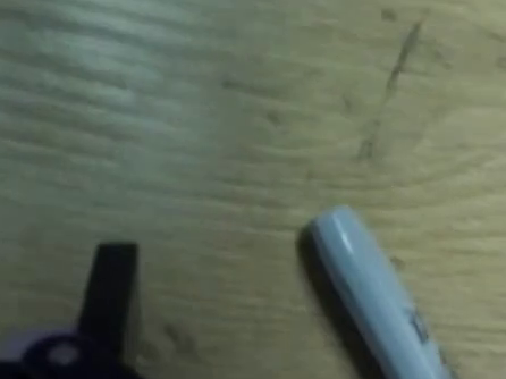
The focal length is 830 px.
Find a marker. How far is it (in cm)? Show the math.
Location: (380, 304)
Edge pixels: (374, 353), (425, 324)
Apparent size = √((425 - 374)² + (353 - 324)²) = 59 px
Actual size ≈ 1.4 cm
Distance from the camera = focal length · actual size / apparent size = 830 · 1.4 / 59 = 19.7 cm
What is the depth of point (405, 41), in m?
0.229
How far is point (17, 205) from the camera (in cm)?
19.9
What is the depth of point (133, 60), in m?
0.210
